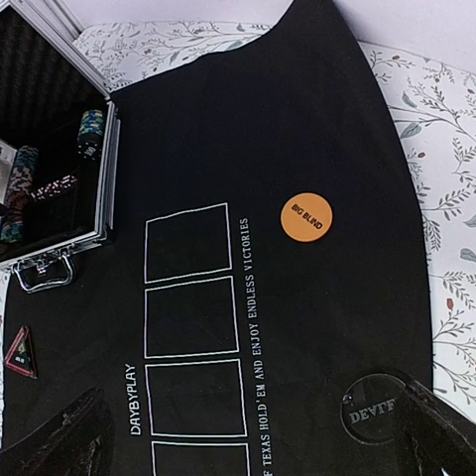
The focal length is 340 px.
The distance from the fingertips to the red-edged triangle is 399 mm.
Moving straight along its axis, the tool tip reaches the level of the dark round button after 98 mm.
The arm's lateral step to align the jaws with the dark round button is 96 mm right.
